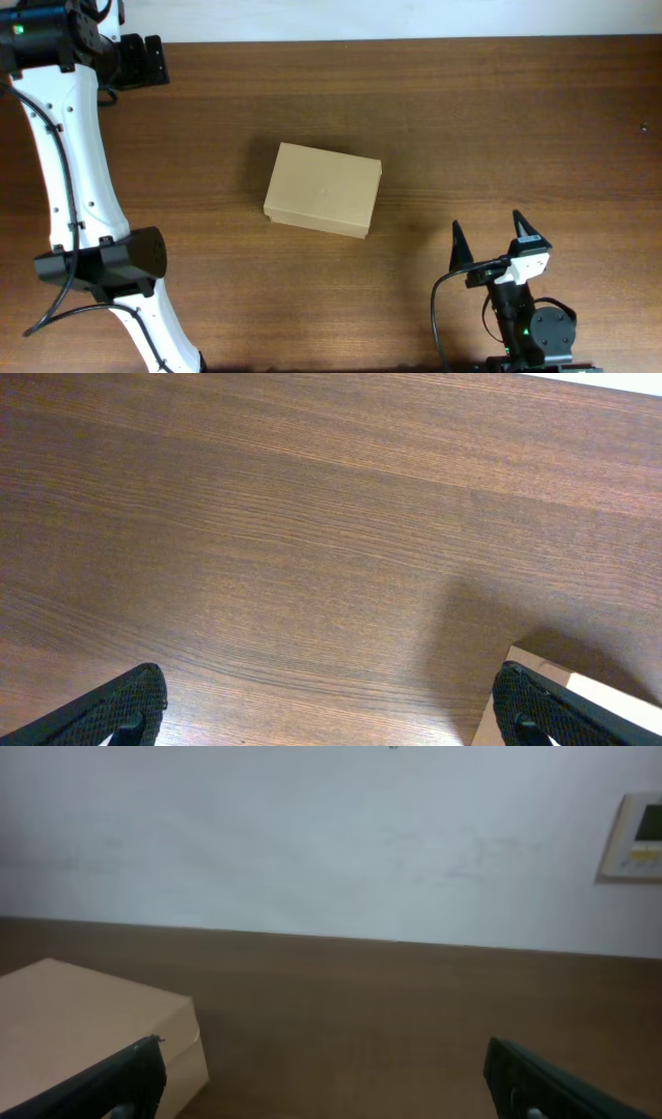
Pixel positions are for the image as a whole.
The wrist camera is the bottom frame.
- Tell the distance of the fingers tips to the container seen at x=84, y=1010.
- 283 millimeters
